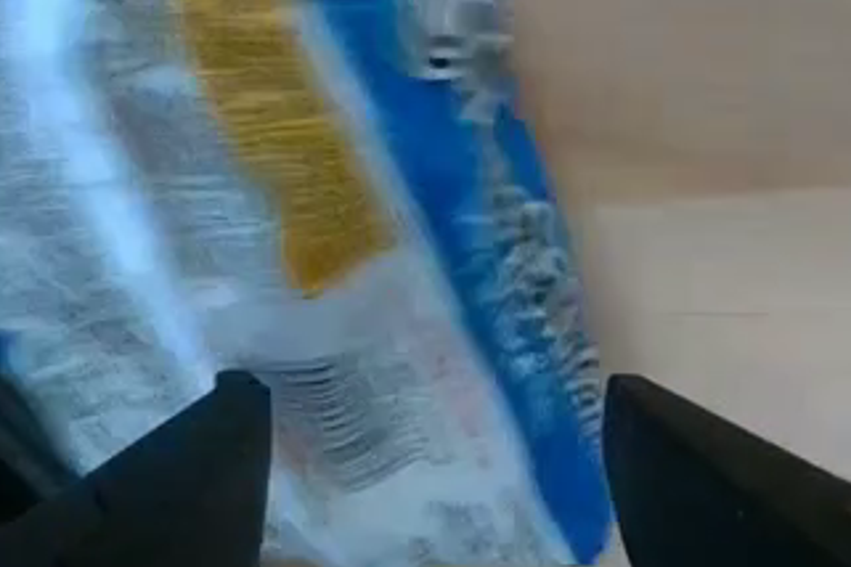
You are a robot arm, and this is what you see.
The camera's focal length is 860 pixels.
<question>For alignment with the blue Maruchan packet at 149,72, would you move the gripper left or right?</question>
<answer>left</answer>
